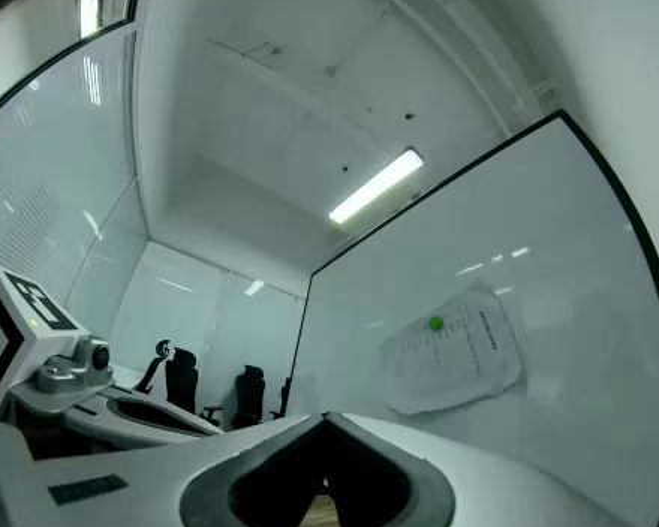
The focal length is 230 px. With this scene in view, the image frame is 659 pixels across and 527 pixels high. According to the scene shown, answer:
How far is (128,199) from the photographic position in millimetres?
1742

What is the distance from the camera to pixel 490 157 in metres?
0.490

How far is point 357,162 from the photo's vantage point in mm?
2763

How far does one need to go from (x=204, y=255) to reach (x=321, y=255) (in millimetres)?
1790

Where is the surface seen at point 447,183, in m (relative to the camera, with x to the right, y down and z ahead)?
(0.331, -0.235, 0.602)

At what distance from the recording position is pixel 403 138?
2.358 m

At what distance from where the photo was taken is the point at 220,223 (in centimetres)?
310.1

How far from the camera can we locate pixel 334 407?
61.6 cm

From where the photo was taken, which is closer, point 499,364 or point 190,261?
point 499,364

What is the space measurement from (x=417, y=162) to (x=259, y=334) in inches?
108.00

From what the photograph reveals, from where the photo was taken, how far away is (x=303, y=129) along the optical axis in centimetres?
249.6

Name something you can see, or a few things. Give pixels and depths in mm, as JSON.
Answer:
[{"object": "paper", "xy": [453, 354], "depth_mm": 385}]

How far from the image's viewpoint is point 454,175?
1.920 ft

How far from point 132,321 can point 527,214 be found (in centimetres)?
339.2

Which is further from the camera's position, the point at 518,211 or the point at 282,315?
the point at 282,315

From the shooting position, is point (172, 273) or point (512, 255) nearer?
point (512, 255)

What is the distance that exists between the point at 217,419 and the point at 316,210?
3.329m

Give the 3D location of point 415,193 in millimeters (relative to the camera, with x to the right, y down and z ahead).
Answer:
(1062, -885, 2729)
